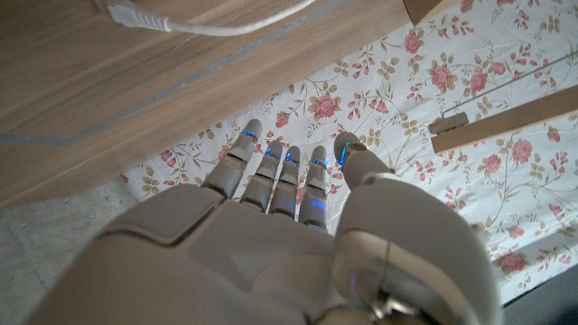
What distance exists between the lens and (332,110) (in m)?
0.562

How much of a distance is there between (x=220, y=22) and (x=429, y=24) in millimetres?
620

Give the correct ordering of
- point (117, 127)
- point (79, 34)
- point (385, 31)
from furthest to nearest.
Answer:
point (385, 31) → point (117, 127) → point (79, 34)

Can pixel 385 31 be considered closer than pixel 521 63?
Yes

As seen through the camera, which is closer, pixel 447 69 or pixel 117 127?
pixel 117 127

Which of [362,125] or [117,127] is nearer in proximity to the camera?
[117,127]

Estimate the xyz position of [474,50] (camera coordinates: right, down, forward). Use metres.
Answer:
(0.514, -0.312, 0.567)

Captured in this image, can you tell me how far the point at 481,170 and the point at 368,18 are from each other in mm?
529

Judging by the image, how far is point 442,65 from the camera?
565 mm

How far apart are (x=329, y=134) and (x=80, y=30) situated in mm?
493

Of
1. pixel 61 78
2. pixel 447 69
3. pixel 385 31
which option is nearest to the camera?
pixel 61 78

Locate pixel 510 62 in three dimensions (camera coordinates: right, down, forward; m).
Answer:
(0.621, -0.281, 0.572)

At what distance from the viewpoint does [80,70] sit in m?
0.176

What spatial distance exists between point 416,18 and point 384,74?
275 millimetres

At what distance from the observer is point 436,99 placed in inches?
22.43

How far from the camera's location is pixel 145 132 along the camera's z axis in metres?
0.355

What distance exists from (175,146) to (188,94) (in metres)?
0.289

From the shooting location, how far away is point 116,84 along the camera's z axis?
0.695ft

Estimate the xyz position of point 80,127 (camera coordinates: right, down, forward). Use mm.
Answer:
(-264, -48, 251)

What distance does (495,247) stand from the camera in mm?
590

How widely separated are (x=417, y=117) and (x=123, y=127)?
2.205ft

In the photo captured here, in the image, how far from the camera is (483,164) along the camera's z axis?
1.921ft

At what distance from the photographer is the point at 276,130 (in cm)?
55.9
